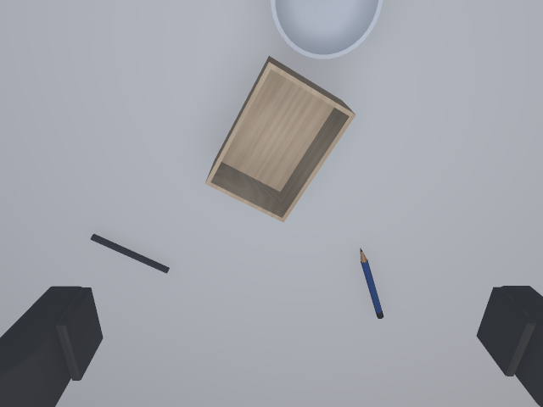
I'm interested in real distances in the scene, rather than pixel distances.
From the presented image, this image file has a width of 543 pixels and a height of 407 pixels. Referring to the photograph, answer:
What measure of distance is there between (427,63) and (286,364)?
1.190ft

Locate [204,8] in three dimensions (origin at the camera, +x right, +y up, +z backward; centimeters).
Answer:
(-4.9, 14.5, -26.3)

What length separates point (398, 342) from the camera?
422mm

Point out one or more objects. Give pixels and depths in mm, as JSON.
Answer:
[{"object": "pencil", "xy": [371, 285], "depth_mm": 373}, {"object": "bin", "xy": [278, 141], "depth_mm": 306}]

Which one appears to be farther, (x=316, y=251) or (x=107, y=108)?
(x=316, y=251)

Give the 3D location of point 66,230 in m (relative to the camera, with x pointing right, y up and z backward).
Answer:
(-0.202, -0.026, -0.348)

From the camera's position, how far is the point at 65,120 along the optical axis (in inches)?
11.79

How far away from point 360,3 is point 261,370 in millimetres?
406

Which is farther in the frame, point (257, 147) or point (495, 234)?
point (495, 234)

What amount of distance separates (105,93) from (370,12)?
21.5 centimetres

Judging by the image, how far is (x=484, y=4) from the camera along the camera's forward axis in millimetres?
263

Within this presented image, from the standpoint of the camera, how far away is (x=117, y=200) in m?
0.334

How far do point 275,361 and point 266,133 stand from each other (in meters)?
0.287

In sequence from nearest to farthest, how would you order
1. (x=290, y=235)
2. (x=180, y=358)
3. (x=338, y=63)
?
(x=338, y=63), (x=290, y=235), (x=180, y=358)

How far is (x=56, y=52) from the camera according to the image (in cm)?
27.6

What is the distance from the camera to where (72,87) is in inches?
11.32

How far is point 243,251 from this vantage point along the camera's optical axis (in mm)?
361

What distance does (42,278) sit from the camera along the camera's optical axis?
0.375 m
